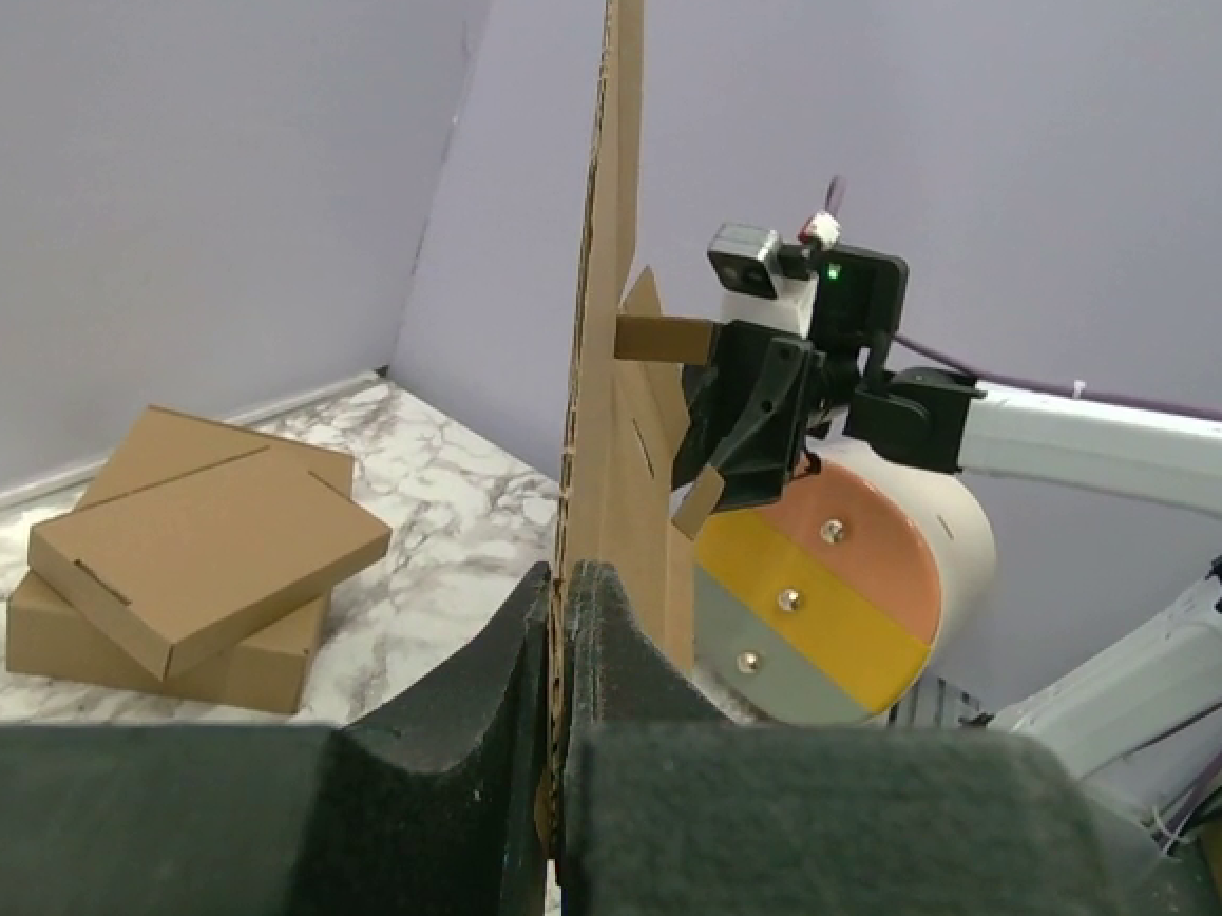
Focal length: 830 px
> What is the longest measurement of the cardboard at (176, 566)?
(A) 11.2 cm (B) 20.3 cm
B
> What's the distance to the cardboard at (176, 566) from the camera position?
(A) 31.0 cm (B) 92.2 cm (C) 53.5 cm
C
